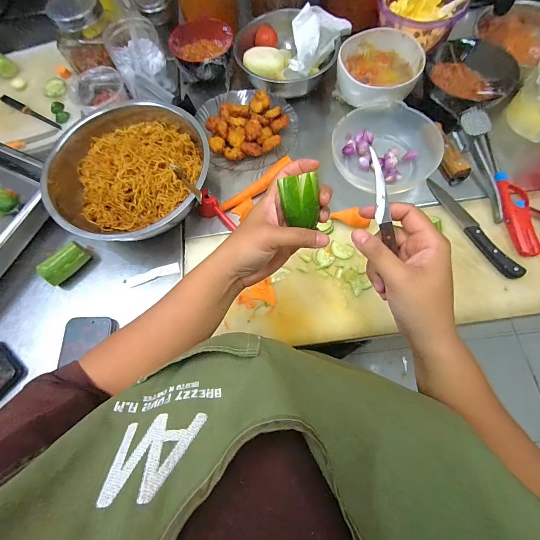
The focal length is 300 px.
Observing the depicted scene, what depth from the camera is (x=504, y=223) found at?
47.2 cm

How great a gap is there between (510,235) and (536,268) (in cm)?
6.0

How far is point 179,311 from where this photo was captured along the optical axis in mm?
284

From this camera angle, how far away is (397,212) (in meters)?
0.258

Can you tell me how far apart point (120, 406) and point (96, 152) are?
0.471 metres

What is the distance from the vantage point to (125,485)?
5.96 inches

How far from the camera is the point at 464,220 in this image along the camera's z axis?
1.566 feet

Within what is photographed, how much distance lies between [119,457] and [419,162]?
57.4cm

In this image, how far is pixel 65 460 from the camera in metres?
0.158

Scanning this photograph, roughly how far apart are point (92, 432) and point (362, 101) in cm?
62.0

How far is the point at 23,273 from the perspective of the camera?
49.6cm

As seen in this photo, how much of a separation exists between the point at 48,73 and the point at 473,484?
0.961m

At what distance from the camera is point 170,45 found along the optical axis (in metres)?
0.580

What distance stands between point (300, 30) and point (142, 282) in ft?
1.673

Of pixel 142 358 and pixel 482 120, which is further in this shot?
pixel 482 120

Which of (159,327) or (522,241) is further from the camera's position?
(522,241)

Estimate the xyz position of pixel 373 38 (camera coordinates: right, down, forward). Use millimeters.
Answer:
(197, -440, 562)

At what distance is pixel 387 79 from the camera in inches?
21.27

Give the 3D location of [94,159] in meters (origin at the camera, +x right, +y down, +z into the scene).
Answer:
(-0.300, -0.188, 0.506)

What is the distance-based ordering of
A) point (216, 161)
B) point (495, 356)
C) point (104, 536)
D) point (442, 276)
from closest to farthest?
1. point (104, 536)
2. point (442, 276)
3. point (216, 161)
4. point (495, 356)

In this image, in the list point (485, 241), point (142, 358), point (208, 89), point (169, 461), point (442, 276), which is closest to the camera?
point (169, 461)

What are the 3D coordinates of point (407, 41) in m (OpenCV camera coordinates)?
(0.255, -0.423, 0.547)

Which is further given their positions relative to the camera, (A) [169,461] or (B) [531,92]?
(B) [531,92]
